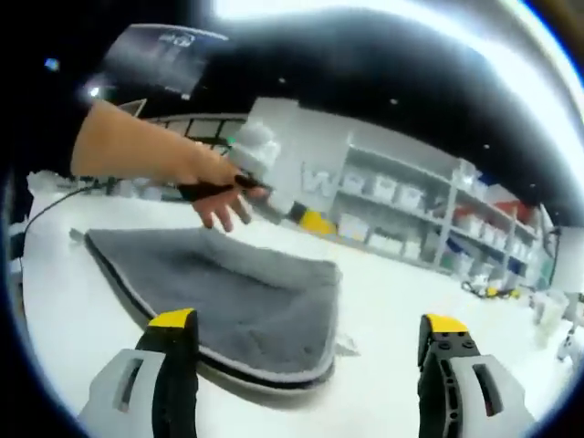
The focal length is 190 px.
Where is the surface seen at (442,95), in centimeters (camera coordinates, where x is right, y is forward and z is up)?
(171.9, 151.4, 165.3)

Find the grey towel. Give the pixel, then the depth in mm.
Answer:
[233,297], 197 mm

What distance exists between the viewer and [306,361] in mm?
107

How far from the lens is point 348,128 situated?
271.9 cm

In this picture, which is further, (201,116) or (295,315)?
(201,116)

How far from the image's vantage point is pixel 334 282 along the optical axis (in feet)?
0.910

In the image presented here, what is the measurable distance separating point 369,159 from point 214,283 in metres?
2.478

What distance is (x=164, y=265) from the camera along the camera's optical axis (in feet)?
0.656

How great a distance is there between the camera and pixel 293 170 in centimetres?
281.1

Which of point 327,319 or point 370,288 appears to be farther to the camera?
point 370,288

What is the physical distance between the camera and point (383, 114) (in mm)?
2372

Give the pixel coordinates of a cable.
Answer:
[45, 208]

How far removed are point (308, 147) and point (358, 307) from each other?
284.2 centimetres

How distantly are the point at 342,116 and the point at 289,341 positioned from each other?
10.708 ft

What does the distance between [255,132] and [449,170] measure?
121.09 inches

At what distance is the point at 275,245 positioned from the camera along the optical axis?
57.2cm

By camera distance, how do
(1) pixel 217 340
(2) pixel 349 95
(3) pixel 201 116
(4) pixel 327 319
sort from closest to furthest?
(1) pixel 217 340
(4) pixel 327 319
(2) pixel 349 95
(3) pixel 201 116

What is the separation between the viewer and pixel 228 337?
12.1cm

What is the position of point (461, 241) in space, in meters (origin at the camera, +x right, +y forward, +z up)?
(2.629, 2.458, -0.228)

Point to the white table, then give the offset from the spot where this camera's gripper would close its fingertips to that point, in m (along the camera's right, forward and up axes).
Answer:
(383, 301), offset (0.139, 0.200, -0.085)
